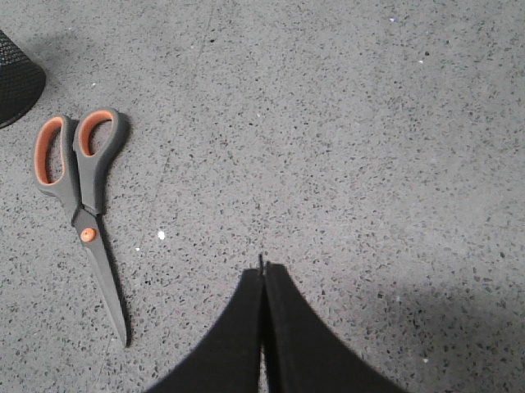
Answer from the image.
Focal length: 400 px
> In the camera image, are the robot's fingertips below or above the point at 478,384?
above
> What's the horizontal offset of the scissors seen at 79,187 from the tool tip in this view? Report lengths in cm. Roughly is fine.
left 13 centimetres
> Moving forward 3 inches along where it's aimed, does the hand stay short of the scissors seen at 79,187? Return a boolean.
true
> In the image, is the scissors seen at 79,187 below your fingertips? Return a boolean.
false
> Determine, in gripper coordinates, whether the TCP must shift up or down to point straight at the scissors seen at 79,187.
down
